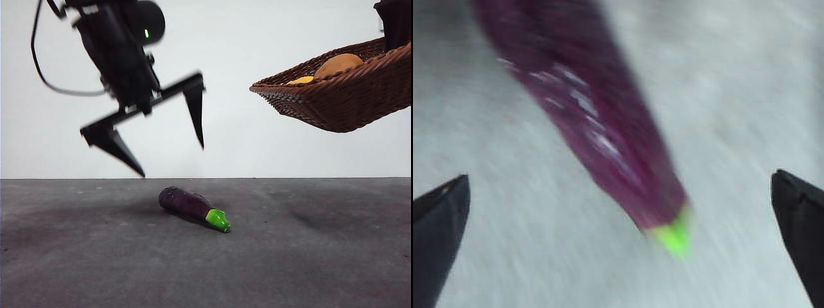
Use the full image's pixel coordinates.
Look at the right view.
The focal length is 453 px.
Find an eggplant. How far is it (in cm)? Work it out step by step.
Location: (579, 90)
Edges: (548, 114), (625, 62)
Size in pixels = √((625 - 548)² + (114 - 62)²) = 93 px
Physical size ≈ 3.9 cm
Distance = focal length · physical size / size in pixels = 453 · 3.9 / 93 = 19.0 cm
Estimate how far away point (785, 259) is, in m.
0.284
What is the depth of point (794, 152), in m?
0.277
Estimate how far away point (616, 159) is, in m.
0.192
